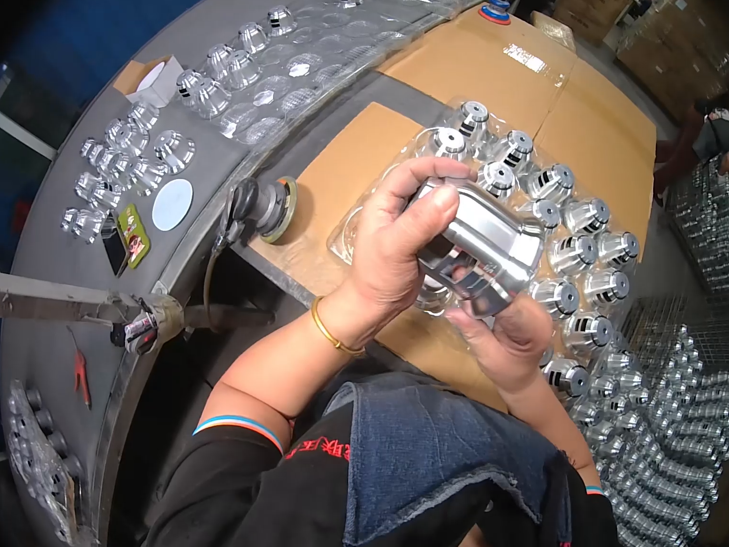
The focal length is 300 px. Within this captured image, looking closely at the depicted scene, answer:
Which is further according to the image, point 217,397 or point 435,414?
point 217,397

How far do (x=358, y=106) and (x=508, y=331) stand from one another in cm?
58.9

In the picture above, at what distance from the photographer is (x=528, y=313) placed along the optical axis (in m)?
0.18

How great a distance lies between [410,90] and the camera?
1.940 feet

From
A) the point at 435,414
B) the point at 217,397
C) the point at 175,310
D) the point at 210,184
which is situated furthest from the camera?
the point at 210,184

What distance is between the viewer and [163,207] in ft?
1.75

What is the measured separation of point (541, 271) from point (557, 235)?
3.42 inches

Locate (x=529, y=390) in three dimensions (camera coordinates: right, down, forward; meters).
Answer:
(0.144, 0.101, 0.215)

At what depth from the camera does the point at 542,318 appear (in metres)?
0.19

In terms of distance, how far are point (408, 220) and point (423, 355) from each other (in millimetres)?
360

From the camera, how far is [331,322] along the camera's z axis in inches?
8.78

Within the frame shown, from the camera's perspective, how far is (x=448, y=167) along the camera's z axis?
18.0 centimetres

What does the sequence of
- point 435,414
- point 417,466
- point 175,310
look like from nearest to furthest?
1. point 417,466
2. point 435,414
3. point 175,310

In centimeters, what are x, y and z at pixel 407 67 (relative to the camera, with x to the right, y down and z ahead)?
(9.2, -50.2, 58.5)

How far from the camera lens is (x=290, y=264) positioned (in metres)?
0.51

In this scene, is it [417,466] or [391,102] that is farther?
[391,102]

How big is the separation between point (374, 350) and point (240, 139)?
1.671 feet

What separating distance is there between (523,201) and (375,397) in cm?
48.5

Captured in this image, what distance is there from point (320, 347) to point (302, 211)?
358mm

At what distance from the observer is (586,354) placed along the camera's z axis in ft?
1.54

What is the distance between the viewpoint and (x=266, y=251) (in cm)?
52.0

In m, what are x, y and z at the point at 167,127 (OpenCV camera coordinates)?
(-0.524, -0.393, 0.580)

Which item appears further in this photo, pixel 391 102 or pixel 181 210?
pixel 391 102
